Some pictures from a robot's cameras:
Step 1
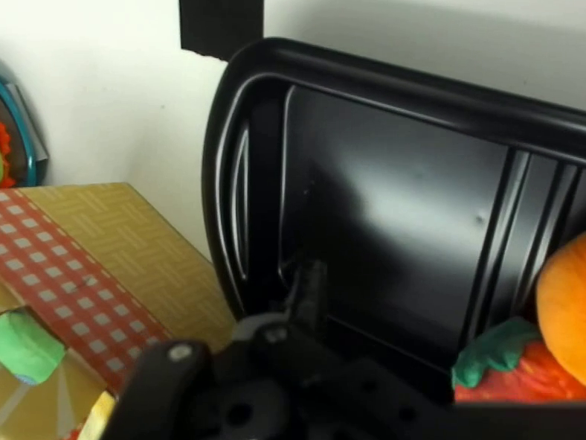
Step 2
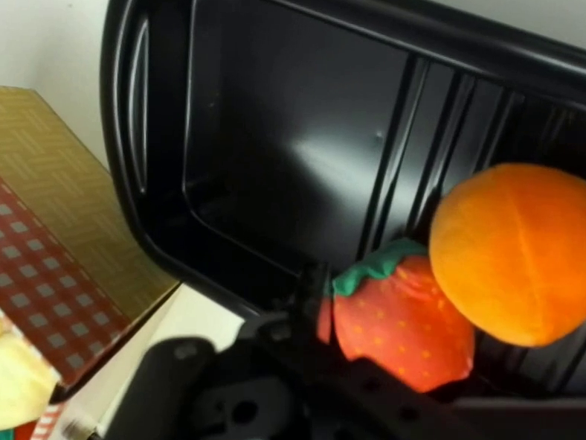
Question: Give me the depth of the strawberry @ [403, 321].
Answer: ~17.6 cm

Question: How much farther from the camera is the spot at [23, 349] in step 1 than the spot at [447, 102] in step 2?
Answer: 4.9 cm

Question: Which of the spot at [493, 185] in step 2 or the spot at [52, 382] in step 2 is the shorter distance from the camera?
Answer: the spot at [493, 185] in step 2

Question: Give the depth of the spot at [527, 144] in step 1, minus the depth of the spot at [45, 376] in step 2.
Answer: -11.6 cm

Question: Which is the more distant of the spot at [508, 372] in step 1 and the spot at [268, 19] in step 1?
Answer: the spot at [268, 19] in step 1

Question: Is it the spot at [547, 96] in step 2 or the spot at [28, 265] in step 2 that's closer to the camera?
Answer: the spot at [547, 96] in step 2

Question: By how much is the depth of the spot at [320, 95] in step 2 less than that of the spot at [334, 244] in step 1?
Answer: 4.3 cm

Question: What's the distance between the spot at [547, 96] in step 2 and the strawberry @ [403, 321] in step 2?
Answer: ~8.3 cm

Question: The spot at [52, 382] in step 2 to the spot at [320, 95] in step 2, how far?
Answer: ~17.9 cm

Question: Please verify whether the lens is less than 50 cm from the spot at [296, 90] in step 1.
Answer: yes

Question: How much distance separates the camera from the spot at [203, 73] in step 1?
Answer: ~26.6 cm

